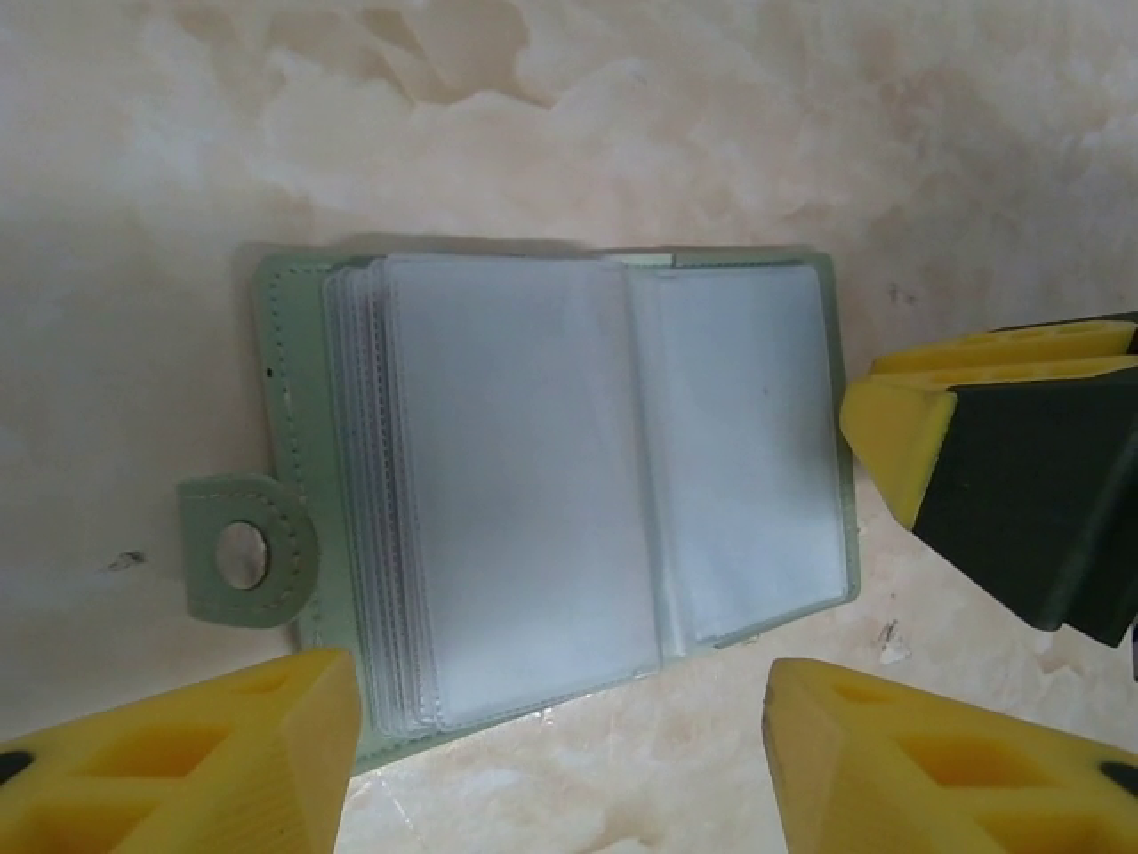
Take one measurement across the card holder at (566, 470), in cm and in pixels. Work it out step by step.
Physical span ≈ 9.9 cm
Opposite edges: (544, 258), (577, 695)
Span in the image = √((577 − 544)² + (695 − 258)²) = 438 px
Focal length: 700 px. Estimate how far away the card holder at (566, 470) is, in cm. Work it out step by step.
Distance = focal length × physical span / span in the image = 700 × 9.9 / 438 = 15.8 cm
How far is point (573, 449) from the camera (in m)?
0.16
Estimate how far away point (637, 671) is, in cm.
16.7
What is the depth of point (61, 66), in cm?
12.2
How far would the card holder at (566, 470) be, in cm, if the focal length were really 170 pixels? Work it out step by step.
Distance = focal length × physical span / span in the image = 170 × 9.9 / 438 = 3.8 cm
